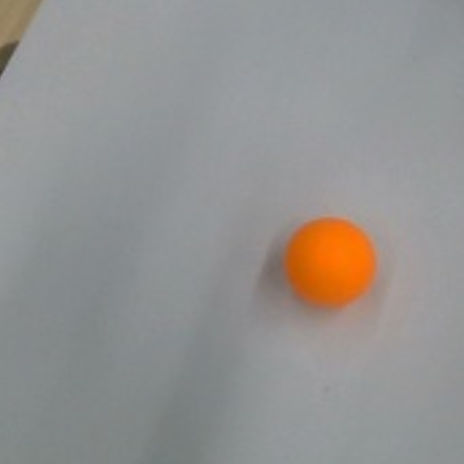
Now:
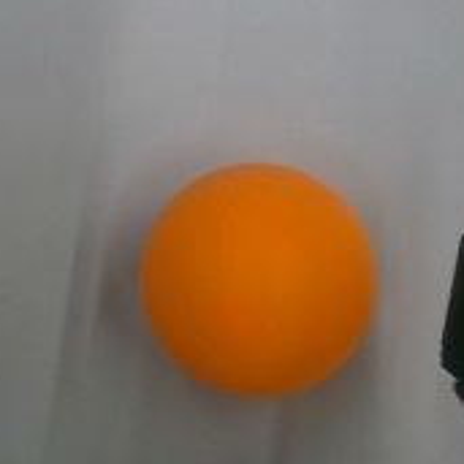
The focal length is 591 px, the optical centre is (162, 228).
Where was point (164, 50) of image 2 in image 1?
[305, 184]
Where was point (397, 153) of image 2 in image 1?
[401, 241]
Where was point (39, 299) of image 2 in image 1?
[230, 274]
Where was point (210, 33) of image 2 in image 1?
[326, 181]
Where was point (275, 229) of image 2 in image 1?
[339, 236]
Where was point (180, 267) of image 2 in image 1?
[302, 244]
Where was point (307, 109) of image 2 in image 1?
[364, 217]
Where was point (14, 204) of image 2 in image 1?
[228, 234]
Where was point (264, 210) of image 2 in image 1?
[336, 229]
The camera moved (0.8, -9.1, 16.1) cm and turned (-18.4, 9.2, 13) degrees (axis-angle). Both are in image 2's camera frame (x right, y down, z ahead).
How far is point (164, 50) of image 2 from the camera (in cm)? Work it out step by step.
Match in image 1: (305, 184)
Lens distortion: small
Without the rotation = (305, 184) rotated by (18.4, -9.2, -13) degrees = (179, -37)
Parallax in y = -37 - 50 = -87 px
Pixels from centre = -37 - 228 = -265 px
Depth = (focal length · move down - pixels from centre · move ahead) / parallax = (591 · (-9.1) - (-265) · 16.1) / (-87) = (-5378.1 - (-4266.5)) / (-87) = -1111.6 / (-87) = 12.8 cm
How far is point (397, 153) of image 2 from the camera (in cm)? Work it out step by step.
Match in image 1: (401, 241)
Lens distortion: small
Without the rotation = (401, 241) rotated by (18.4, -9.2, -13) degrees = (282, 6)
Parallax in y = 6 - 153 = -147 px
Pixels from centre = 6 - 228 = -222 px
Depth = (focal length · move down - pixels from centre · move ahead) / parallax = (591 · (-9.1) - (-222) · 16.1) / (-147) = (-5378.1 - (-3574.2)) / (-147) = -1803.9 / (-147) = 12.3 cm
